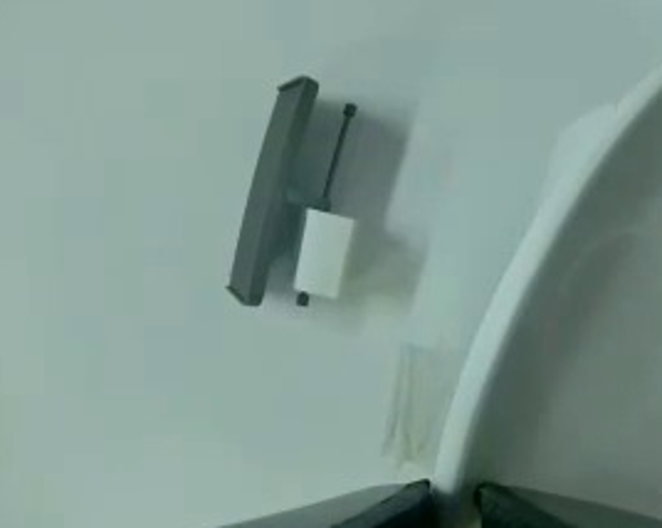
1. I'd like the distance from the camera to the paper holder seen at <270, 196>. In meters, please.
0.465 meters
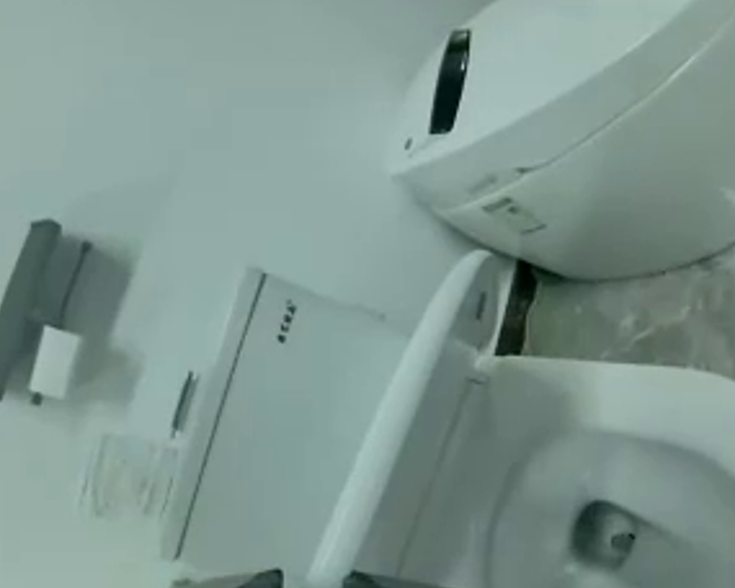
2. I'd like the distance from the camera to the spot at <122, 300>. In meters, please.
0.590 meters
